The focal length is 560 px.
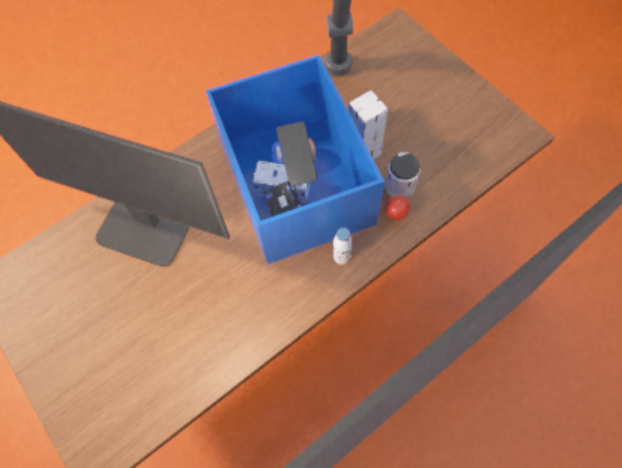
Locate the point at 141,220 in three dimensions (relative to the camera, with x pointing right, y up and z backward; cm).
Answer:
(-43.5, 3.5, -143.1)

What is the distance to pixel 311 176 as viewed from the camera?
4.404 ft

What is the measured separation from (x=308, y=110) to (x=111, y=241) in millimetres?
641

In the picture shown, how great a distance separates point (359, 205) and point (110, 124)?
169.8 cm

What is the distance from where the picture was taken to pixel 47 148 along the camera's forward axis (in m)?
1.19

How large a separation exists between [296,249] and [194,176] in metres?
0.40

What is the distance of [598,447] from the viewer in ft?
6.33

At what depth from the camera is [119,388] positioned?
1.28 meters

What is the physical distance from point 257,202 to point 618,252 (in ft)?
5.18

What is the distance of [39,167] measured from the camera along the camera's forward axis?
4.330ft

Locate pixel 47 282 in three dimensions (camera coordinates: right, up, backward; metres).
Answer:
(-0.662, -0.120, -1.399)

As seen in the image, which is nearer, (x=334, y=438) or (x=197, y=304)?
(x=334, y=438)

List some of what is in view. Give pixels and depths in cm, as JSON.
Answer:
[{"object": "box", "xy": [370, 121], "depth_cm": 134.4}, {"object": "jar", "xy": [403, 175], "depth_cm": 137.0}, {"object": "phone", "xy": [296, 154], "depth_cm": 133.4}, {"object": "monitor", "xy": [113, 179], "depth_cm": 122.1}]

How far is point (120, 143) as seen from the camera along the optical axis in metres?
1.04

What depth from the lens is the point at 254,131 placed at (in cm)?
156.6

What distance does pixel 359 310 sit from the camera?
216.1 centimetres
